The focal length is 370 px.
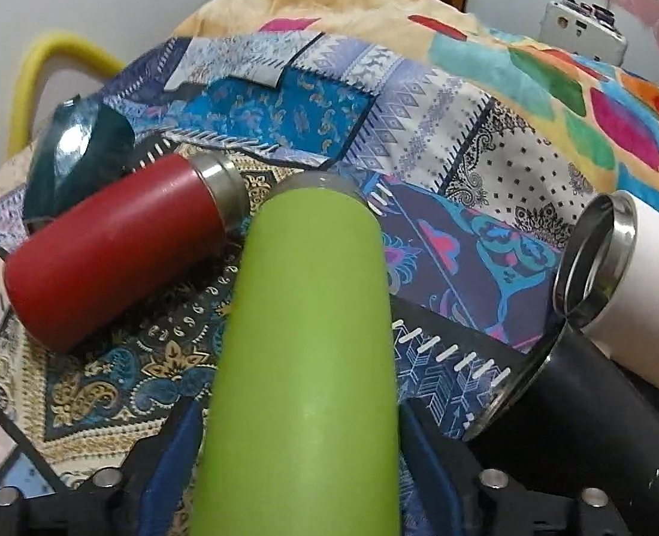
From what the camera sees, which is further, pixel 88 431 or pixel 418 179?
pixel 418 179

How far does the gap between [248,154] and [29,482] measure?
25.2 cm

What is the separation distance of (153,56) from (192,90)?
18.7cm

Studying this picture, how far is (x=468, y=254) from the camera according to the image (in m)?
0.211

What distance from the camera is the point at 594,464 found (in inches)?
3.28

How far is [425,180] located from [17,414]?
40.6 cm

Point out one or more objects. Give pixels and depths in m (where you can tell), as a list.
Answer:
- green cup (301, 415): 0.087 m
- black cup (607, 475)

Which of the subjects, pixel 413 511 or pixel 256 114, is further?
pixel 256 114

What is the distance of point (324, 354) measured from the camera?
10.0cm

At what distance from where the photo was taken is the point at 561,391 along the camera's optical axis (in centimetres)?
9.5

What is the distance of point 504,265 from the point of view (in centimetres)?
20.7

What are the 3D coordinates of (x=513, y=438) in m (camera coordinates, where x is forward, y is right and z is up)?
(0.100, 0.061, -0.052)

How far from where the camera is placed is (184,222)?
0.158m

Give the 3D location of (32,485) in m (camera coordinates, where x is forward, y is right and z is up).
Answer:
(0.107, -0.138, -0.097)

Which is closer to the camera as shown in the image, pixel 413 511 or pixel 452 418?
pixel 413 511

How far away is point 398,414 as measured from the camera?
105 mm

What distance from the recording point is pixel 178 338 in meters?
0.166

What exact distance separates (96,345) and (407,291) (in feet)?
0.539
